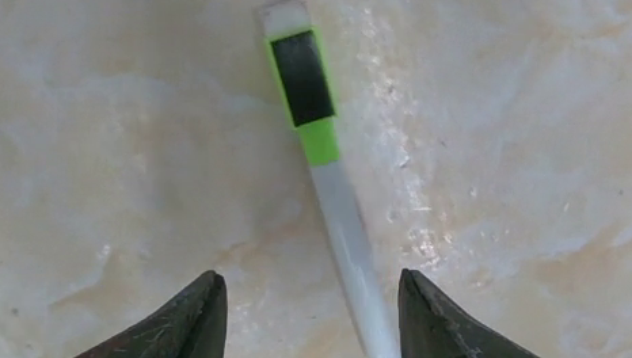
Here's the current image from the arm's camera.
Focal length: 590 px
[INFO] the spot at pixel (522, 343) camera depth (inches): 7.5
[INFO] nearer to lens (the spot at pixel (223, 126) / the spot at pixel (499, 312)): spot at pixel (223, 126)
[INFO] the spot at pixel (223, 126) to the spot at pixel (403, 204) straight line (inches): 2.2
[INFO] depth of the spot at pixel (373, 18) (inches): 6.2
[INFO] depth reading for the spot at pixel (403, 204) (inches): 6.8
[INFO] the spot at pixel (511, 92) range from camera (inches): 6.6
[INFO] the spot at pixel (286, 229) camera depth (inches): 6.7
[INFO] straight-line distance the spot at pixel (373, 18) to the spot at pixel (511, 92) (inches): 1.8
